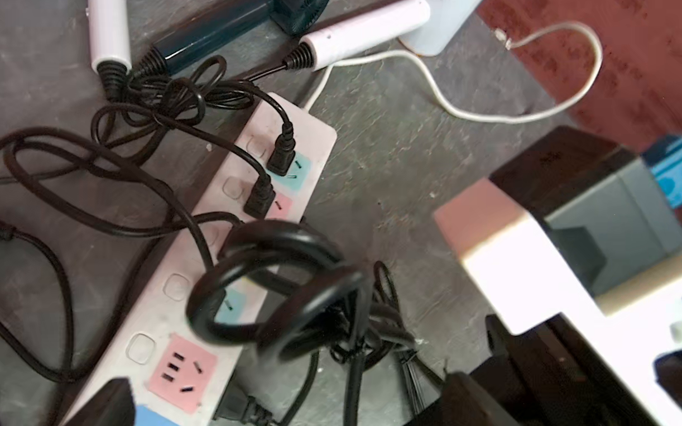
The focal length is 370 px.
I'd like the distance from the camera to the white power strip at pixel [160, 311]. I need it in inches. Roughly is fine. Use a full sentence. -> From the lens, the white power strip at pixel [160, 311] is about 10 in away.
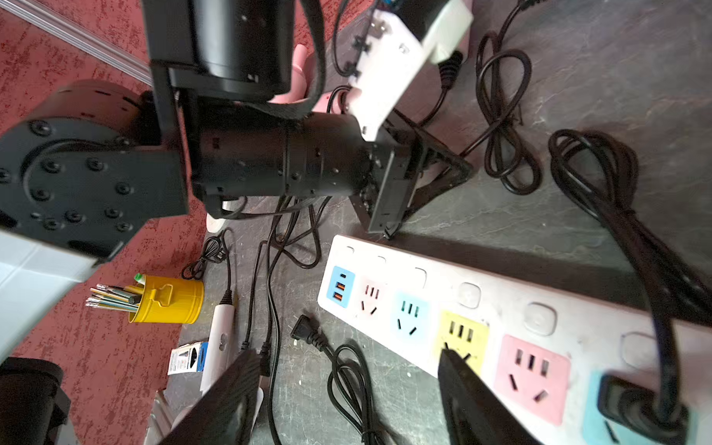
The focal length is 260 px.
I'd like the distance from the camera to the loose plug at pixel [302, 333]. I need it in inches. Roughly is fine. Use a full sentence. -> From the lens, the loose plug at pixel [302, 333] is about 12 in away.
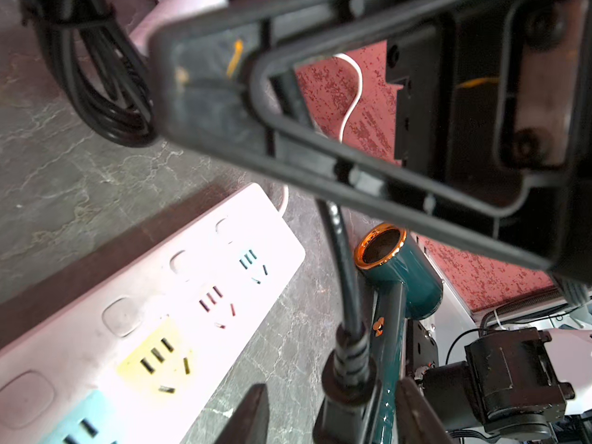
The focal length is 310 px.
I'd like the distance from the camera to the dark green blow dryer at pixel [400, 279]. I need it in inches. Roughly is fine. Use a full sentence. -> From the lens, the dark green blow dryer at pixel [400, 279] is about 14 in away.
